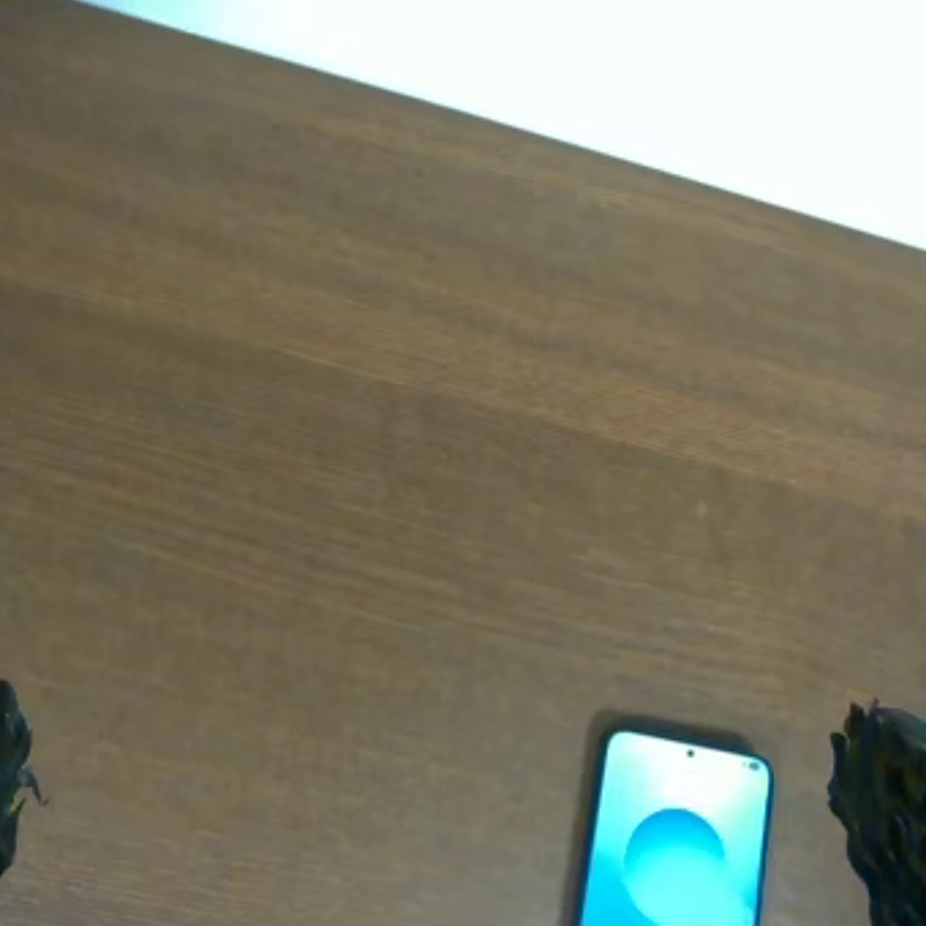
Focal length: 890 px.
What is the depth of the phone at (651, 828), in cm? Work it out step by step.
Physical size ~ 7.7 cm
Endpoints: (588, 821), (766, 841)
Apparent size = sqrt((766 - 588)**2 + (841 - 821)**2) = 179 px
Depth = focal length * physical size / apparent size = 890 * 7.7 / 179 = 38.3 cm
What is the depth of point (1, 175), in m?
0.406
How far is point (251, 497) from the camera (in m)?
0.386
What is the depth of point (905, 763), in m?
0.085
